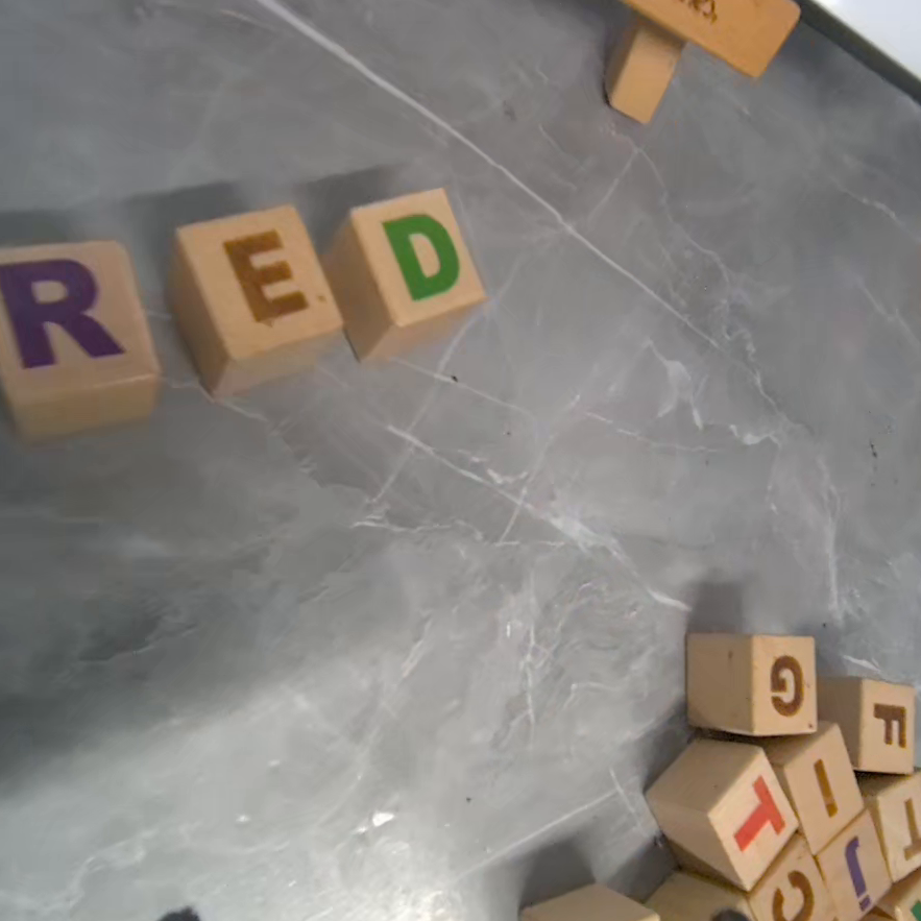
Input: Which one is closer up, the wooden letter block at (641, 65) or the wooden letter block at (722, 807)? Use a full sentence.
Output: Checking the wooden letter block at (641, 65) against the wooden letter block at (722, 807), the one with less depth is the wooden letter block at (722, 807).
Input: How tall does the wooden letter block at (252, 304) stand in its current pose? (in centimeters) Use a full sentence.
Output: As it sits, the wooden letter block at (252, 304) is 3.0 centimetres tall.
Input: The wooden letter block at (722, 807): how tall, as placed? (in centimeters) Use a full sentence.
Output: The wooden letter block at (722, 807) stands 2.9 centimetres high.
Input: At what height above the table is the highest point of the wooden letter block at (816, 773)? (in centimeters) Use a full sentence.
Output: The top of the wooden letter block at (816, 773) is 3.0 centimetres above the table.
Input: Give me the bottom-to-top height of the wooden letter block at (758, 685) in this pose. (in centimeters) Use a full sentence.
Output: The wooden letter block at (758, 685) rises 3.0 centimetres from the table.
